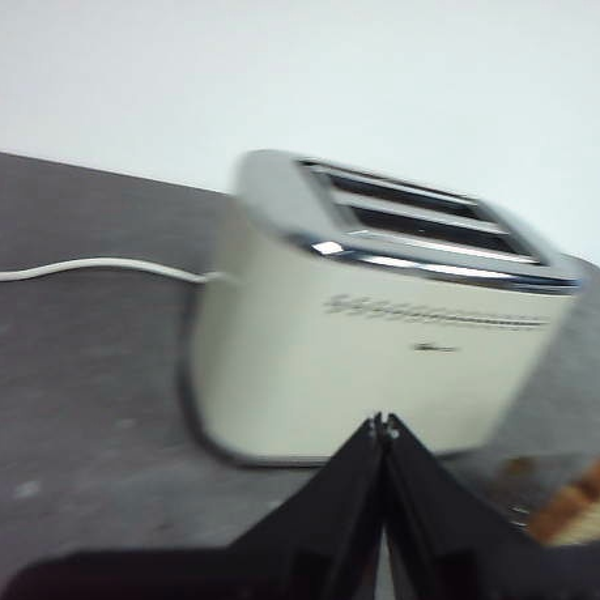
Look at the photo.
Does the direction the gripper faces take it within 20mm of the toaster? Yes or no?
No.
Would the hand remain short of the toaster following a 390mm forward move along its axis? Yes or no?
No.
